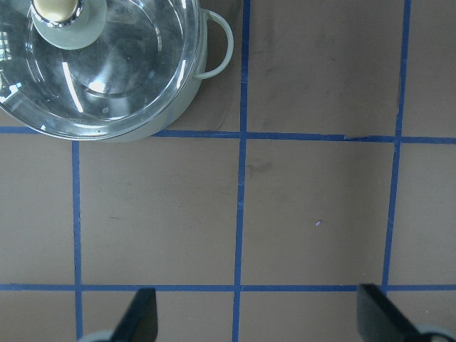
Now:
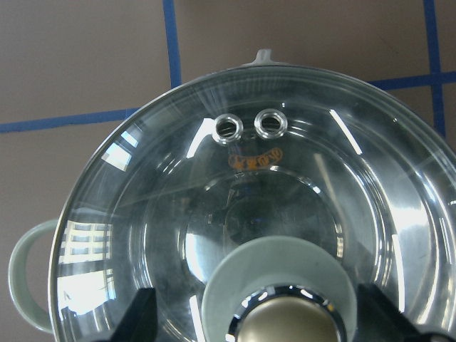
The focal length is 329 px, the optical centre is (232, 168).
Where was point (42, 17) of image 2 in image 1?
out of view
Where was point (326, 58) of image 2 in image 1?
out of view
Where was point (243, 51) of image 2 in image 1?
out of view
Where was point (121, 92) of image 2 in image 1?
out of view
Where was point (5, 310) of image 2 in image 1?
out of view
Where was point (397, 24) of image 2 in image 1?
out of view
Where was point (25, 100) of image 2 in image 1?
out of view
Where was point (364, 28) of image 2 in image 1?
out of view
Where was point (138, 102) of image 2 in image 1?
out of view
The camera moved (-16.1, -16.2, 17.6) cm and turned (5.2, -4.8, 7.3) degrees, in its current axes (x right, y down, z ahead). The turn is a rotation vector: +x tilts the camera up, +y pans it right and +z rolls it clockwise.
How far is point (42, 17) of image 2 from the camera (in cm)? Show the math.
Match in image 1: out of view, so can't triangulate
Estimated depth ≈ 31.0 cm
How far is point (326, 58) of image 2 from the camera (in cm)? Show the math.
Match in image 1: out of view, so can't triangulate
Estimated depth ≈ 30.5 cm
